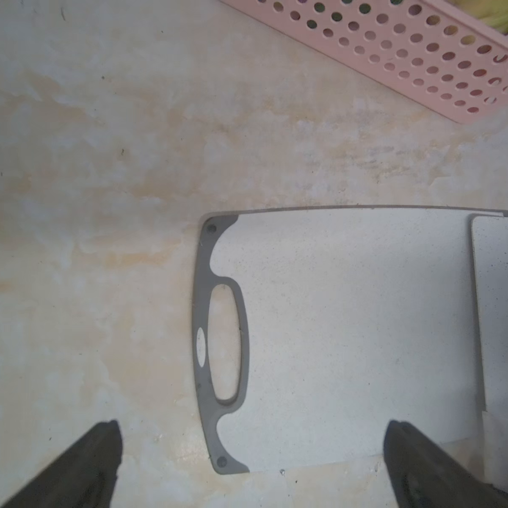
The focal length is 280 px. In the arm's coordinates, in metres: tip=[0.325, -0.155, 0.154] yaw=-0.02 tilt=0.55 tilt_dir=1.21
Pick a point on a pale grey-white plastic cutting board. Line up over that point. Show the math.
Pale grey-white plastic cutting board: pixel (351, 284)
Spot straight below the gripper: (206, 336)
Offset right in the picture ~ 0.127 m
Offset up in the picture ~ 0.038 m
Picture right, in the arm's axes = (cos(yaw), sin(yaw)) = (cos(-0.02), sin(-0.02)) = (1.000, -0.020)
Picture up, in the arm's axes = (-sin(yaw), cos(yaw)) = (0.020, 1.000)
Move = offset right * picture right + offset up * picture up = 0.127 * (1.000, -0.020) + 0.038 * (0.020, 1.000) = (0.128, 0.035) m
New position = tip + move = (0.325, -0.155) + (0.128, 0.035) = (0.453, -0.120) m
Length of the move = sqrt(0.128**2 + 0.035**2) = 0.133 m
Already lined up (within 0.02 m)? 0.133 >= 0.02, so no
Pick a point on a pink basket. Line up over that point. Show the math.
Pink basket: pixel (461, 67)
Spot straight below the gripper: (206, 336)
Offset right in the picture ~ 0.189 m
Offset up in the picture ~ 0.193 m
Picture right, in the arm's axes = (cos(yaw), sin(yaw)) = (cos(-0.02), sin(-0.02)) = (1.000, -0.020)
Picture up, in the arm's axes = (-sin(yaw), cos(yaw)) = (0.020, 1.000)
Move = offset right * picture right + offset up * picture up = 0.189 * (1.000, -0.020) + 0.193 * (0.020, 1.000) = (0.193, 0.189) m
New position = tip + move = (0.325, -0.155) + (0.193, 0.189) = (0.518, 0.034) m
Length of the move = sqrt(0.193**2 + 0.189**2) = 0.270 m
Already lined up (within 0.02 m)? 0.270 >= 0.02, so no
